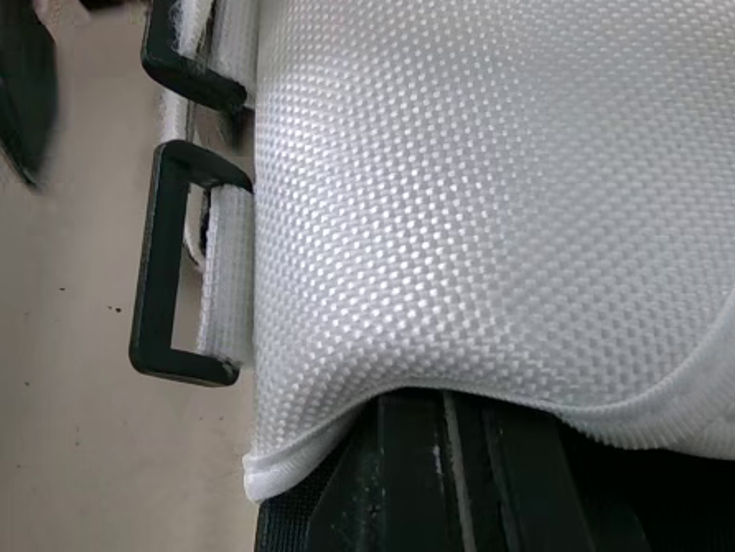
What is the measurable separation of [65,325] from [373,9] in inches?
4.40

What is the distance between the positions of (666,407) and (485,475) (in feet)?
0.071

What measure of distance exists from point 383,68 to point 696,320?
1.81 inches

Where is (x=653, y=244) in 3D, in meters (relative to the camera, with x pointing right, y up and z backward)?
(0.032, 0.004, -0.071)

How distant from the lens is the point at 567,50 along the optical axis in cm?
8.5

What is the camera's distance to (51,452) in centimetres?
13.6

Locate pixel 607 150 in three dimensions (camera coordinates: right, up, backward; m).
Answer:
(0.028, 0.015, -0.077)

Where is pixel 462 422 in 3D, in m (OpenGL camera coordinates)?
(0.009, -0.015, -0.064)

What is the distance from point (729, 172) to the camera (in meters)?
0.073

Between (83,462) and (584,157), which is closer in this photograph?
(584,157)

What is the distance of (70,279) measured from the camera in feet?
0.543

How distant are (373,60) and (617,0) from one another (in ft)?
0.116

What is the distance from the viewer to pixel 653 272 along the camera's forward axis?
0.229ft

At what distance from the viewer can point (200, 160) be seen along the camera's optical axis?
0.321 feet

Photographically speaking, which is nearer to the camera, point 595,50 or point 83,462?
point 595,50

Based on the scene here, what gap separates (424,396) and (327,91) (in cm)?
3.8

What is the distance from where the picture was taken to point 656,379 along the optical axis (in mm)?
65

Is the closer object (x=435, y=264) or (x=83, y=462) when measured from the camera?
(x=435, y=264)

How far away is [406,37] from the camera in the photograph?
0.268 ft

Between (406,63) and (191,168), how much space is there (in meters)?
0.037

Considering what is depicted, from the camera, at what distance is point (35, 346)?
0.155 meters
